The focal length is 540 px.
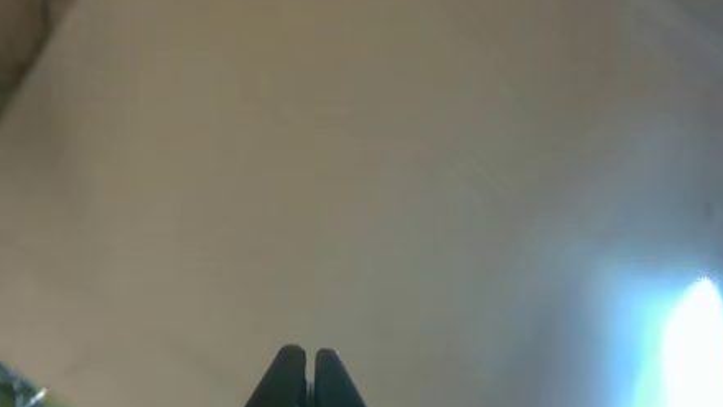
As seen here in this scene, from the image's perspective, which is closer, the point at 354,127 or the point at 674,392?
the point at 354,127

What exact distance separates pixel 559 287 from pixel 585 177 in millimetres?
132

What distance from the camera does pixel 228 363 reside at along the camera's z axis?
0.629 m

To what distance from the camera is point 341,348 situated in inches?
25.16

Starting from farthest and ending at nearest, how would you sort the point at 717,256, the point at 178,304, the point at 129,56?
the point at 717,256 > the point at 178,304 > the point at 129,56

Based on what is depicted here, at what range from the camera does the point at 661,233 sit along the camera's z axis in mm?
651

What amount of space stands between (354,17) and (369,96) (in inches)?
3.45

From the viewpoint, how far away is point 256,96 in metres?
0.584

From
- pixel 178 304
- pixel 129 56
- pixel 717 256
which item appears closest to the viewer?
pixel 129 56

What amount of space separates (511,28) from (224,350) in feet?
1.614

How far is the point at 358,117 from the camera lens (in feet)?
1.962

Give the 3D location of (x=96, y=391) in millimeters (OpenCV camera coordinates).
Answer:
(-316, 224, 617)

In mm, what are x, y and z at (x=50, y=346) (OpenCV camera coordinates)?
(-367, 170, 604)

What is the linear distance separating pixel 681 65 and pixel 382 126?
0.342 metres

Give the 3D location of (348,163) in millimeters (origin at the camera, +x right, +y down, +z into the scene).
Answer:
(-16, -45, 605)

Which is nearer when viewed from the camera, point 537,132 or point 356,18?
point 356,18

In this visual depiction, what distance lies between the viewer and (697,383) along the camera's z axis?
65.3 cm

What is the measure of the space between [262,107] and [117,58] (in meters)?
0.169

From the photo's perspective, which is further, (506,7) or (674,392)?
(674,392)

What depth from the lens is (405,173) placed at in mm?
613

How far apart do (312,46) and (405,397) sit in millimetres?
426

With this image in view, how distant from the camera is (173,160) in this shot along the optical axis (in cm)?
58.6

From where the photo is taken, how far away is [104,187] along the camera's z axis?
1.913ft
